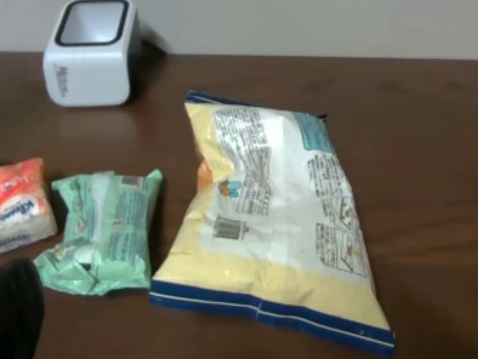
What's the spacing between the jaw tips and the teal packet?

About 8.4 inches straight-line.

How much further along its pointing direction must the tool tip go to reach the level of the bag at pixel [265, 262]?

Roughly 4.7 inches ahead of the tips.

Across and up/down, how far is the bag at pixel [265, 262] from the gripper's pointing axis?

Shift 0.1 inches left and 3.8 inches down.

